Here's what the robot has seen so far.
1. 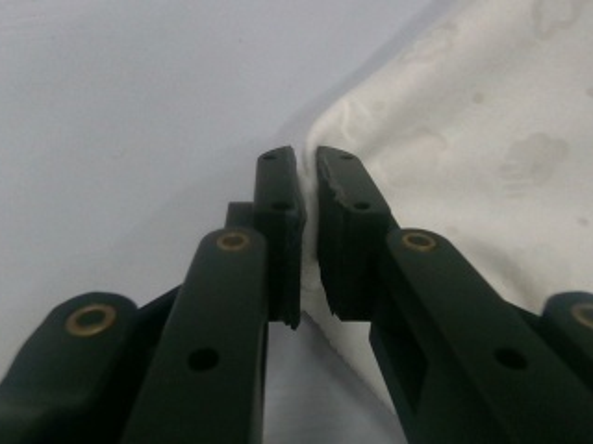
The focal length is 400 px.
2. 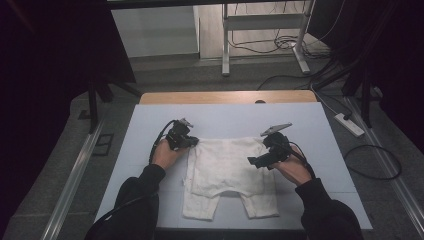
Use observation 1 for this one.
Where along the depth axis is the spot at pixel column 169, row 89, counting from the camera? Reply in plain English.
Depth: 11.6 centimetres.

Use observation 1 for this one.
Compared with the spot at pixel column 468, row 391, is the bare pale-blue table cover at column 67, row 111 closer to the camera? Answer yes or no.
No

